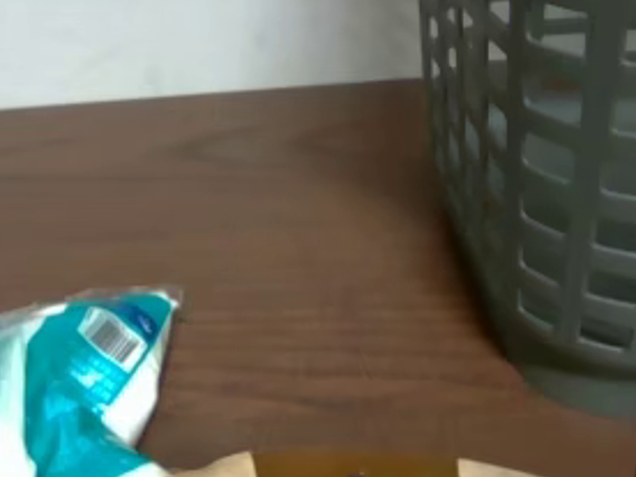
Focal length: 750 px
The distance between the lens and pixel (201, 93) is 61.6 cm.
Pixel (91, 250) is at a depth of 42.5 cm.
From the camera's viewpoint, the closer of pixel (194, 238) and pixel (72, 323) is pixel (72, 323).
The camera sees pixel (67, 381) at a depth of 29.1 cm.
